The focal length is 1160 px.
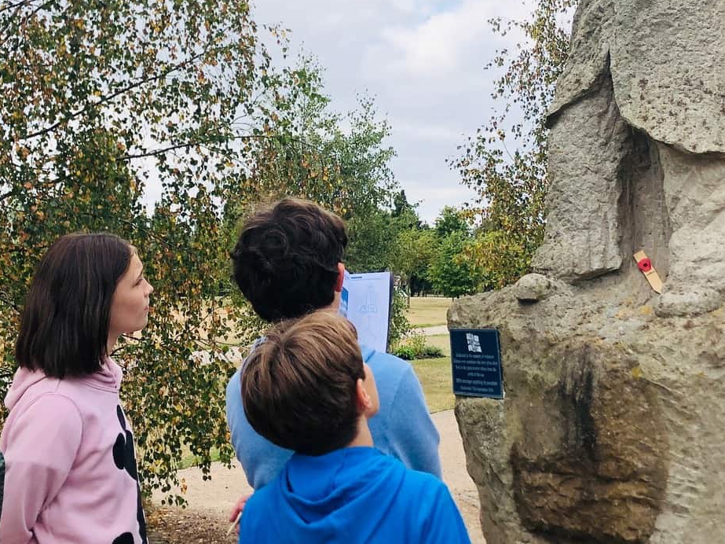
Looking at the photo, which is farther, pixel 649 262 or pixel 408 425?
pixel 649 262

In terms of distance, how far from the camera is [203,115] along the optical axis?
314 inches

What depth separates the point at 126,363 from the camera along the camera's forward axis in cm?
795

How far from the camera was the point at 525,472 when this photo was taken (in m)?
4.22

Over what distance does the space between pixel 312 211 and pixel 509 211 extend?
30.0 feet

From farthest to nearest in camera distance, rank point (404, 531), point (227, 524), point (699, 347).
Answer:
point (227, 524) > point (699, 347) > point (404, 531)

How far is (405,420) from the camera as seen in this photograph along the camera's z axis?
269 centimetres

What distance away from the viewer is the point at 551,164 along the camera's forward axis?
4.71 meters

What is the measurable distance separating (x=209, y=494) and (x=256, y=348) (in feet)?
34.2

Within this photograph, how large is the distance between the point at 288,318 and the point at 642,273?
2136 millimetres

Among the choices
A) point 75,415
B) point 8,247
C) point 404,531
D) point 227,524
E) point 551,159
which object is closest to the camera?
point 404,531

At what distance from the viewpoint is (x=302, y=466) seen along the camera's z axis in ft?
7.20

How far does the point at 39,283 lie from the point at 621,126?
2596 mm

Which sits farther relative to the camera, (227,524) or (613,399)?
(227,524)

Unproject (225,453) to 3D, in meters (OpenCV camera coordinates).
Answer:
(-0.98, 1.27, 8.41)

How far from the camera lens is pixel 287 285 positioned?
8.73 ft

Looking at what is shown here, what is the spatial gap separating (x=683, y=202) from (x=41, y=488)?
258 centimetres

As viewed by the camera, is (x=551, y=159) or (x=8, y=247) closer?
(x=551, y=159)

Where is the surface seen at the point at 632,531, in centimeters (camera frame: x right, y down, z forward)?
(87, 83, 387)

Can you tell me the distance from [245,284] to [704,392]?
1.71 meters

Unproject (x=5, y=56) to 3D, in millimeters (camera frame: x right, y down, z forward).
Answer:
(-2342, -1408, 7469)

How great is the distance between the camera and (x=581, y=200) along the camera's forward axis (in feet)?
15.0

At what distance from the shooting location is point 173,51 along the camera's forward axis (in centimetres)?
797
